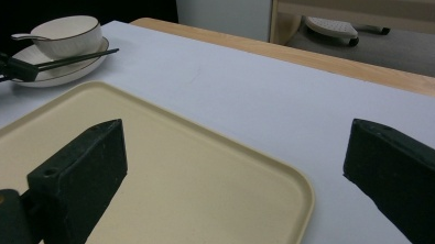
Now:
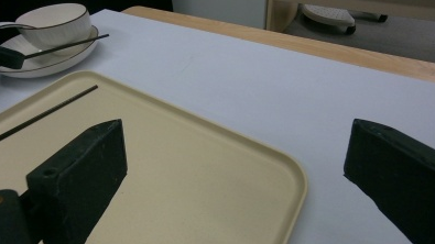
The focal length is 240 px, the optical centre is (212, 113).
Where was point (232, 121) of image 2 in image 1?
[240, 133]
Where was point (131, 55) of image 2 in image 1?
[140, 66]
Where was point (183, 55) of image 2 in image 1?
[191, 67]
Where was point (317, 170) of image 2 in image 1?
[324, 184]
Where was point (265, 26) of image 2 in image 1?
[269, 39]
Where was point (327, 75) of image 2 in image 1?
[332, 89]
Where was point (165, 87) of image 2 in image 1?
[174, 98]
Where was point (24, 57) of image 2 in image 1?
[38, 70]
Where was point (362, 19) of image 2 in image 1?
[365, 31]
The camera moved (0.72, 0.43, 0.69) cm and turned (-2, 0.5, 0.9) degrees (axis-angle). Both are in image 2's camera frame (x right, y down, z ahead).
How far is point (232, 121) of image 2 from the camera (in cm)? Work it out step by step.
In image 1: (240, 133)
Lens distortion: small
Corrected for the turn = (240, 133) rotated by (2, -0.5, -0.9) degrees = (238, 124)
Shift in x = 238 − 232 = 6 px, too small to triangulate
Depth by eye ≈ 28.9 cm
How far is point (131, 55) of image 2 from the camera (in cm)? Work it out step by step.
In image 1: (140, 66)
Lens distortion: small
Corrected for the turn = (140, 66) rotated by (2, -0.5, -0.9) degrees = (136, 58)
Shift in x = 136 − 131 = 5 px, too small to triangulate
Depth by eye ≈ 42.2 cm
